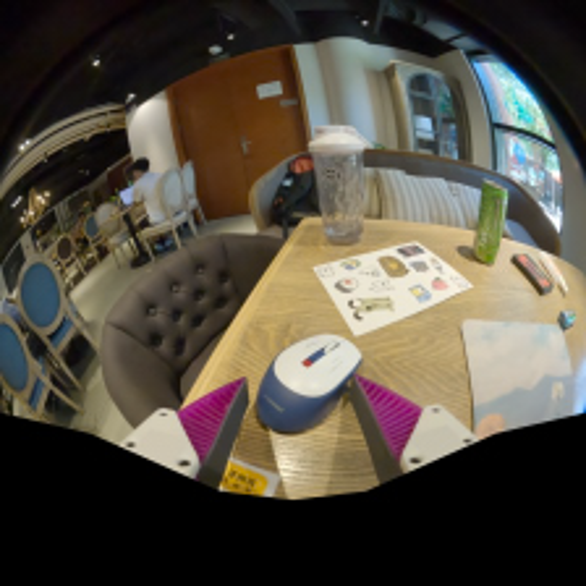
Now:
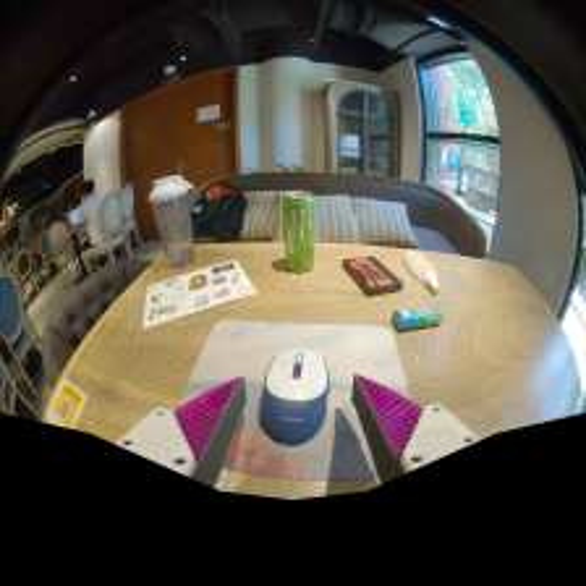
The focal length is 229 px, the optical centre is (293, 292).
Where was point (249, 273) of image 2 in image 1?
[446, 260]
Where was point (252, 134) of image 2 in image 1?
[321, 111]
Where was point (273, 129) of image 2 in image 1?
[343, 106]
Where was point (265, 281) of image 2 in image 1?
[467, 271]
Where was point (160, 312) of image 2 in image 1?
[369, 308]
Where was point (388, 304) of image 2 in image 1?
[551, 304]
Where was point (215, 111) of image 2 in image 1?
[277, 87]
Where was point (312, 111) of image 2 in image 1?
[380, 90]
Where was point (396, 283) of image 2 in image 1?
[550, 284]
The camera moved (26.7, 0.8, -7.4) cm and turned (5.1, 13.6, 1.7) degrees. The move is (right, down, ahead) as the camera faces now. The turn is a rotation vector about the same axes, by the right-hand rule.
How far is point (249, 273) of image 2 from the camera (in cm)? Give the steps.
Same point in image 1: (446, 260)
Lens distortion: too large to triangulate
Estimated depth ≈ 46.1 cm
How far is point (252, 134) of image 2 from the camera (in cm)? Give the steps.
Same point in image 1: (321, 111)
Lens distortion: too large to triangulate
Estimated depth ≈ 234.6 cm
